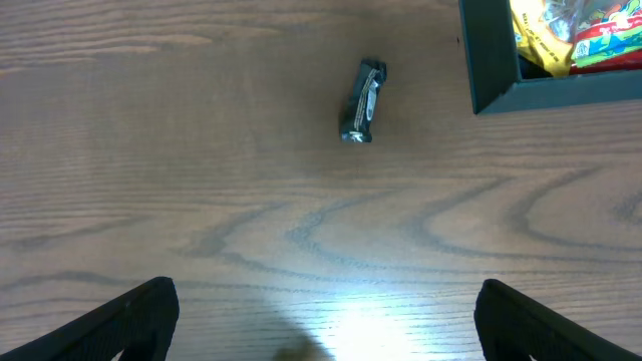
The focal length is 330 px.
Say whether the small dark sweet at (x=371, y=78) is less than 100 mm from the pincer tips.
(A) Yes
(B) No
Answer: B
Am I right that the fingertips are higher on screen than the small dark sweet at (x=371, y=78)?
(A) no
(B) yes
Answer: A
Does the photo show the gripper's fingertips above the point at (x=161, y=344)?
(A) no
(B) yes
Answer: B
